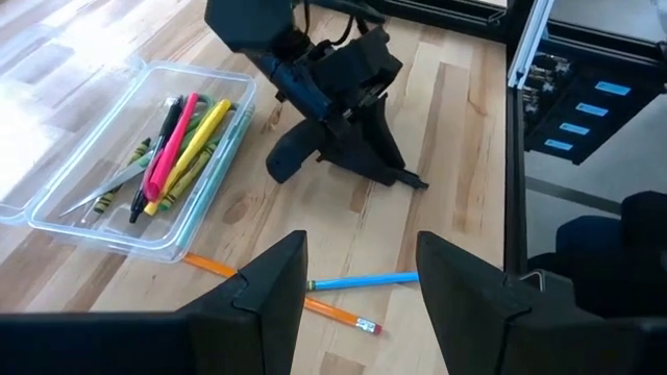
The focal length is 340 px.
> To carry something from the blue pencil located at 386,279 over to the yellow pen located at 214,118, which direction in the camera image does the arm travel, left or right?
left
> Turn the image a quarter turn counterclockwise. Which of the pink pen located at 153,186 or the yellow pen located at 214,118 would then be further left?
the yellow pen
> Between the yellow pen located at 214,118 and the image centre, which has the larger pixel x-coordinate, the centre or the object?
the centre
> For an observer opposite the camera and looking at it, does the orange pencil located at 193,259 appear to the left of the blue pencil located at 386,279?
no
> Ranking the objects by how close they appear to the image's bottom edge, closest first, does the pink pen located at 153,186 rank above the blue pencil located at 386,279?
no
